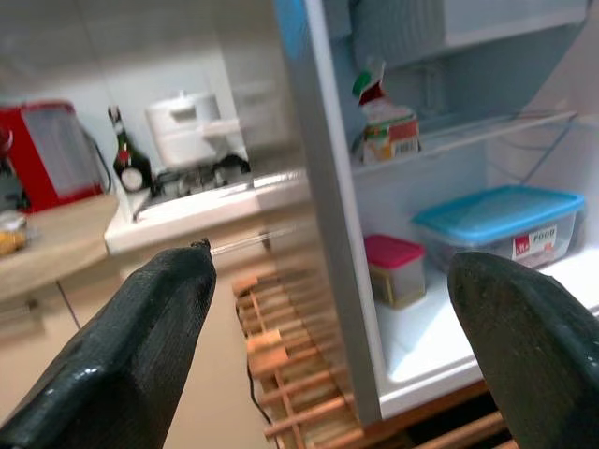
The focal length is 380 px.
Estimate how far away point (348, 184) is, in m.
0.315
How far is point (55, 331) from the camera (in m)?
0.727
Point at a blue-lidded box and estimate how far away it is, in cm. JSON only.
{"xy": [520, 224], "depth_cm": 46.4}
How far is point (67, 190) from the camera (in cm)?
96.0
